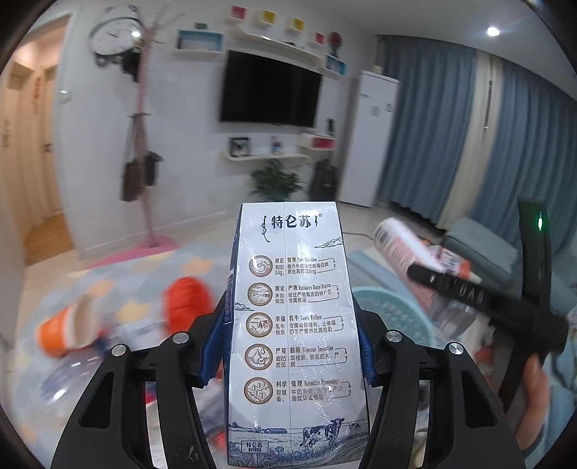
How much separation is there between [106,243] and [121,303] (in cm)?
160.3

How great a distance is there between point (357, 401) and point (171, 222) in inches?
75.67

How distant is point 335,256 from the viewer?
0.359 feet

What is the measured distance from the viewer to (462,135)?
1712 millimetres

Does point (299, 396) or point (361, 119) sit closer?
point (299, 396)

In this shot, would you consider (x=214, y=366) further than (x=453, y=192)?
No

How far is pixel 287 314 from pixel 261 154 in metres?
2.039

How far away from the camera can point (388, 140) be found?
220.9 cm

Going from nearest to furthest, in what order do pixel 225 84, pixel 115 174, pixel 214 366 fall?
pixel 214 366
pixel 115 174
pixel 225 84

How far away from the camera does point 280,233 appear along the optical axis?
4.61 inches

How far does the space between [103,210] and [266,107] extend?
157.5 centimetres

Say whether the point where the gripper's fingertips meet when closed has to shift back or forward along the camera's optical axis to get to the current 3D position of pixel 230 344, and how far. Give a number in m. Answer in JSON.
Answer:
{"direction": "back", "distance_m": 0.046}

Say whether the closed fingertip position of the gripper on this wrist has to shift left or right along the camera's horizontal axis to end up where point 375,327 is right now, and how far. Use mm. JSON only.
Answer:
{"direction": "right", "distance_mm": 37}

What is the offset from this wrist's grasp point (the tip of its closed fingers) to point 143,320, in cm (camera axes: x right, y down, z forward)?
(-21.1, 8.4, 12.6)

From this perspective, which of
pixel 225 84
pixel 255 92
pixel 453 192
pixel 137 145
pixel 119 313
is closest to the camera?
pixel 119 313

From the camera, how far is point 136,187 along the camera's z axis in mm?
1132

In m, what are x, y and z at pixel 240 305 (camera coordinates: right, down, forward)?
(-0.022, 0.030, 0.095)

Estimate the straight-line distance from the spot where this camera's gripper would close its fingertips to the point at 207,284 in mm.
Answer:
250

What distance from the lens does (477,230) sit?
63.09 inches

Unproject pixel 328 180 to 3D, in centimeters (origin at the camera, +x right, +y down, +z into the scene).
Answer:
(48.4, -71.6, 260.7)

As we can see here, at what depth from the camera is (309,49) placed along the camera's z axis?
1.600 meters

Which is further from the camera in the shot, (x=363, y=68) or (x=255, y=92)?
(x=363, y=68)

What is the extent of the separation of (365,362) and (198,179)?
6.125ft

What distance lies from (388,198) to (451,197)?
88.0 centimetres

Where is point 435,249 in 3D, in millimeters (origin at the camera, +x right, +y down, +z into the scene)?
(863, 57, 1105)

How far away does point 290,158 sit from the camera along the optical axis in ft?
7.226

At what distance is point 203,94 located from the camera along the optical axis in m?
1.338
